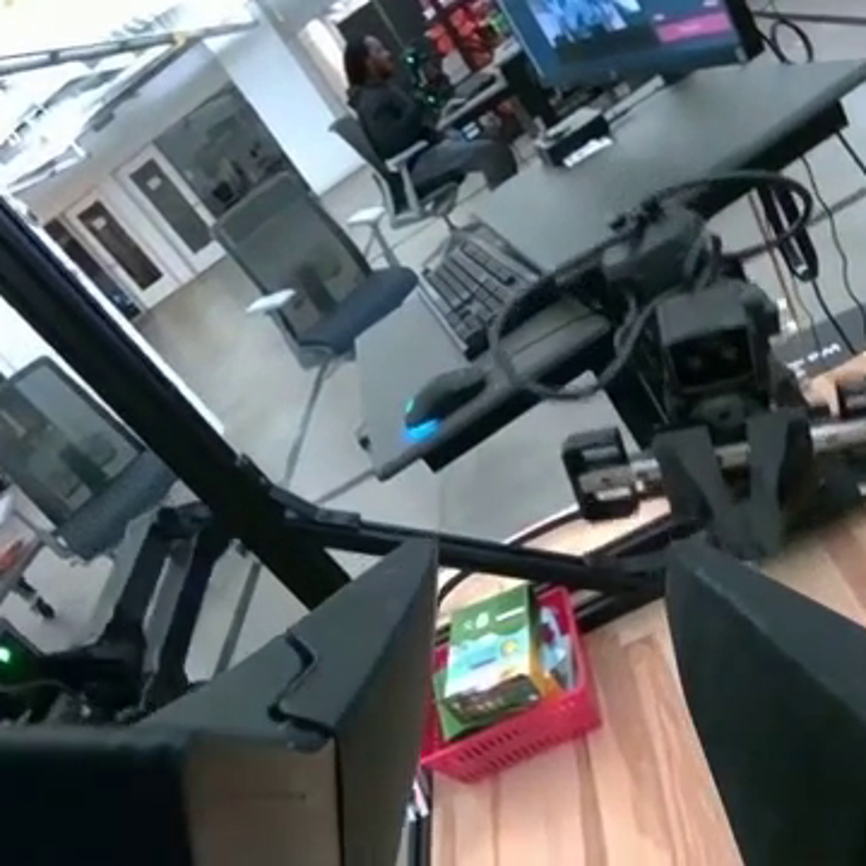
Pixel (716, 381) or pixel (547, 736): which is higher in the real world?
pixel (716, 381)

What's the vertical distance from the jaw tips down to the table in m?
0.395

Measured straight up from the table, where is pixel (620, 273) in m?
0.294

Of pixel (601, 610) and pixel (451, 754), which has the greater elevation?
pixel (451, 754)

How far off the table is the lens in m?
0.458

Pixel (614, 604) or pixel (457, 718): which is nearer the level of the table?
pixel (614, 604)

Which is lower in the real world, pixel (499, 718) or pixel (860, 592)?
pixel (860, 592)

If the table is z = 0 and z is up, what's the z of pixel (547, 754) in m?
0.000

